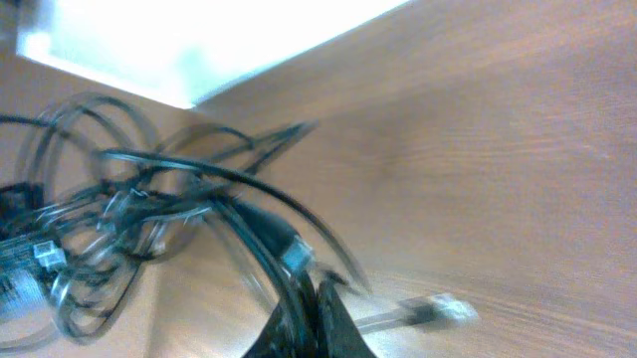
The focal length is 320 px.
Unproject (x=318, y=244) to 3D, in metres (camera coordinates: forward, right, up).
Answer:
(0.482, 0.005, -0.098)

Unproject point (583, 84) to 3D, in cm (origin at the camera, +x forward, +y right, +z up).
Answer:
(28.6, 24.0, 8.4)

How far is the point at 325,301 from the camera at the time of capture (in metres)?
0.077

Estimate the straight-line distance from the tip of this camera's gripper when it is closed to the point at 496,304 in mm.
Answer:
283

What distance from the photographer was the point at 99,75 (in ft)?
2.709

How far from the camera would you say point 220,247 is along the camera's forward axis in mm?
683

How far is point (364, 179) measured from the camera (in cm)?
44.2

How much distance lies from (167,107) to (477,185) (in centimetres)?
91.4

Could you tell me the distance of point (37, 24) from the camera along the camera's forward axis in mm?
633

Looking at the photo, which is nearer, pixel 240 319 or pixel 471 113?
pixel 471 113

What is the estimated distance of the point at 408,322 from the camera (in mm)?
362

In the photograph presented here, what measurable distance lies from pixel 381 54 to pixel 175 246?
700mm

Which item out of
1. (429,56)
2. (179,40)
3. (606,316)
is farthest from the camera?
(179,40)

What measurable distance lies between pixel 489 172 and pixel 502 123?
0.169 feet

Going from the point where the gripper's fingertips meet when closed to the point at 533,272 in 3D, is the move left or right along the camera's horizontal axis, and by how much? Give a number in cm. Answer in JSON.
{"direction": "right", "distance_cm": 19.6}

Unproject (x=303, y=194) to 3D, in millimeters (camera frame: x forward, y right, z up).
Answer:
(525, -20, -26)

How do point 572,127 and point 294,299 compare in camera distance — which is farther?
point 572,127

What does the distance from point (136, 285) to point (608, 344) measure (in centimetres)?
96.9

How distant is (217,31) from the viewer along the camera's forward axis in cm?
59.1

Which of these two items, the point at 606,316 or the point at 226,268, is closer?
the point at 606,316

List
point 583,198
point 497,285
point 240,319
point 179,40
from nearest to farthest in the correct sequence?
point 583,198, point 497,285, point 240,319, point 179,40

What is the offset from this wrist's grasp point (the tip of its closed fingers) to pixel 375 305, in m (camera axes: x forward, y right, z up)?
(0.300, 0.074, -0.121)

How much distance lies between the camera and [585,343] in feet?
0.837

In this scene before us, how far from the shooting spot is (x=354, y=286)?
1.385 ft

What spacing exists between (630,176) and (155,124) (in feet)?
3.317

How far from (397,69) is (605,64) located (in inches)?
8.53

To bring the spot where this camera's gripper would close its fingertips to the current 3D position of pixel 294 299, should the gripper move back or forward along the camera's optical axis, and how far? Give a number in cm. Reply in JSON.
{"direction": "back", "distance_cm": 1.7}
